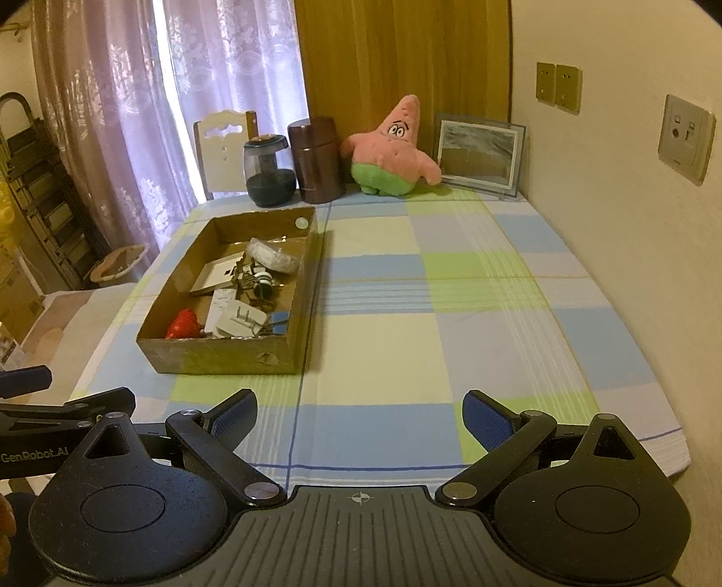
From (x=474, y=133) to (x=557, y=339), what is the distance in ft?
1.712

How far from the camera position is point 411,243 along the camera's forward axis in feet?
1.893

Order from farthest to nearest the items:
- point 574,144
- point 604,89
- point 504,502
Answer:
point 574,144
point 604,89
point 504,502

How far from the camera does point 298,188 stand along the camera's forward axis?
0.805m

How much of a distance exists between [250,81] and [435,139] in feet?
3.662

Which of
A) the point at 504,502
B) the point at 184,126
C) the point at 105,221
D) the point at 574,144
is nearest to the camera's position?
the point at 504,502

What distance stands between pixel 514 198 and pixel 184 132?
1.574 meters

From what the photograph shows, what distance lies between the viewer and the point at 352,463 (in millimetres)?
301

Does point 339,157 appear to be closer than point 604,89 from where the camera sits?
No

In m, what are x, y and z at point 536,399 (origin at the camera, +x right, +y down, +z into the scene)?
(0.193, 0.095, 0.324)

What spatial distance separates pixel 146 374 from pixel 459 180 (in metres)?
0.742

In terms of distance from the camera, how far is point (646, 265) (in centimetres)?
32.8

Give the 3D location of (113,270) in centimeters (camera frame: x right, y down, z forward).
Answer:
(-150.1, -25.4, 166.1)

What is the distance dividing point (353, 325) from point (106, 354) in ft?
1.331

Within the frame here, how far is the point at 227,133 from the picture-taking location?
48.62 inches

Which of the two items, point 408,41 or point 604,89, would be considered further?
point 408,41

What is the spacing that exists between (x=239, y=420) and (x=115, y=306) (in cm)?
117.9

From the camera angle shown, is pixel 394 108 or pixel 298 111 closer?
pixel 394 108

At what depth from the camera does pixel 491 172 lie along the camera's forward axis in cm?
68.3

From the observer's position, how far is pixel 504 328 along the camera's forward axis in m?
0.408

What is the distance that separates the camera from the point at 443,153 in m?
0.719

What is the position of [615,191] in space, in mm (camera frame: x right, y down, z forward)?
(382, -179, 372)

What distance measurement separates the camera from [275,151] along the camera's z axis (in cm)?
68.6
